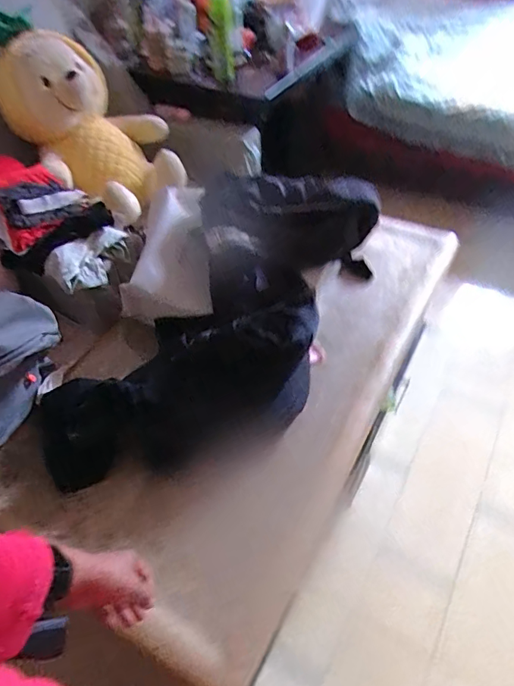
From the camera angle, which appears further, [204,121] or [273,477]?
[204,121]

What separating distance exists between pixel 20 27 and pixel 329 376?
1092 millimetres

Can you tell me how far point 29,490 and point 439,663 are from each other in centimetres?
98.7

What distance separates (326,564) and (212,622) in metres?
0.498

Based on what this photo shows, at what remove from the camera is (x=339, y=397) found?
106.2 centimetres

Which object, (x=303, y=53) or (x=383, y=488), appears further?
(x=303, y=53)

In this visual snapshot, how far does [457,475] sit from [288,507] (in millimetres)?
765

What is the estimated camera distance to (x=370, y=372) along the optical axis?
113.1 cm

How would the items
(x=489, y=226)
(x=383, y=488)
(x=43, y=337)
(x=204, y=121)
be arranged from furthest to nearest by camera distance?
(x=489, y=226), (x=204, y=121), (x=383, y=488), (x=43, y=337)

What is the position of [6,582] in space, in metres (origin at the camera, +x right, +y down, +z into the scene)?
(-0.211, 0.201, 0.388)

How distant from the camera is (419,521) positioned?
131.4cm

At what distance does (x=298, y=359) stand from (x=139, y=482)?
397 millimetres

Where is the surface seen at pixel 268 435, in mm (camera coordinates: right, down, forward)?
(22, 187, 950)

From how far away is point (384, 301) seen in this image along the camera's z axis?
1.286 m

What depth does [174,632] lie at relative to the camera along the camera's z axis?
755mm

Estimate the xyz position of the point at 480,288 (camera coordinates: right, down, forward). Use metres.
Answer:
(1.009, -0.245, 2.163)

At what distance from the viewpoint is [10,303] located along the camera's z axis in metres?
0.794

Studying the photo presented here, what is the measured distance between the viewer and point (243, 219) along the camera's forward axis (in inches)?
44.64

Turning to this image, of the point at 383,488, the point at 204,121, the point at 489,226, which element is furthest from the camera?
the point at 489,226

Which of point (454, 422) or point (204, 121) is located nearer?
point (454, 422)

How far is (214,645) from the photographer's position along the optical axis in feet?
2.396

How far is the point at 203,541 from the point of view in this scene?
33.75 inches

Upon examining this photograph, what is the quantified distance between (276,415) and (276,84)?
1209mm
